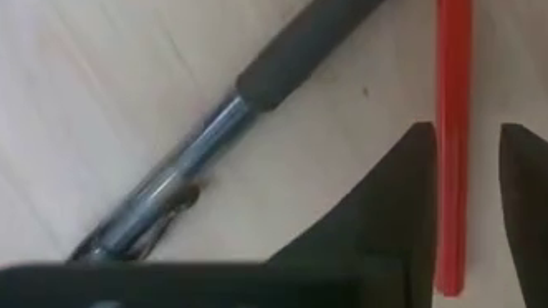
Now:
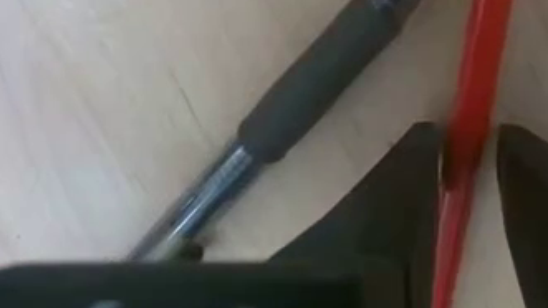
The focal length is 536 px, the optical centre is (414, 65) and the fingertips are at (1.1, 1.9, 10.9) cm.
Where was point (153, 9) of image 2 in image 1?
out of view
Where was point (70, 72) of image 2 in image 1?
[72, 30]
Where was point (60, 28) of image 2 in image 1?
out of view
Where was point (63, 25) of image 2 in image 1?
out of view
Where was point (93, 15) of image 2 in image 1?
out of view
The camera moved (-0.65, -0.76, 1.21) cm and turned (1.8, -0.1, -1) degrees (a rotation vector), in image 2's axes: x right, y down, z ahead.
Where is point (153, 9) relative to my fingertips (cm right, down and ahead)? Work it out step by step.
Match in image 1: out of view, so can't triangulate
Estimated depth ~ 11.3 cm
Right of the camera = (x - centre x) * depth / focal length = (153 - 414) * 11.3 / 536 = -5.5 cm
Down from the camera = (y - centre y) * depth / focal length = (9 - 65) * 11.3 / 536 = -1.2 cm
Offset = (right, down, depth) - fingertips = (-5.5, -1.2, 11.3) - (1.1, 1.9, 10.9) = (-6.6, -3.1, 0.4) cm
Between the fingers? no
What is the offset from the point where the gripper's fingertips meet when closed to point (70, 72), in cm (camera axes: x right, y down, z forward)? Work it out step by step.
Match in image 1: (72, 30)
Lens distortion: small
With the camera's turn undone = (72, 30) rotated by (-1.8, 0.1, 1) degrees = (74, 41)
Parallax in y = 41 - 72 = -31 px
Pixels from centre = 41 - 65 = -24 px
Depth = (focal length * move down - pixels from centre * move ahead) / parallax = (536 * (-0.76) - (-24) * 1.21) / (-31) = (-407.36 - (-29.04)) / (-31) = -378.32 / (-31) = 12.2 cm
Right of the camera = (x - centre x) * depth / focal length = (70 - 414) * 12.2 / 536 = -7.8 cm
Down from the camera = (y - centre y) * depth / focal length = (72 - 65) * 12.2 / 536 = 0.2 cm
Offset = (right, down, depth) - fingertips = (-7.8, 0.2, 12.2) - (1.1, 1.9, 10.9) = (-8.9, -1.7, 1.3) cm
Between the fingers? no
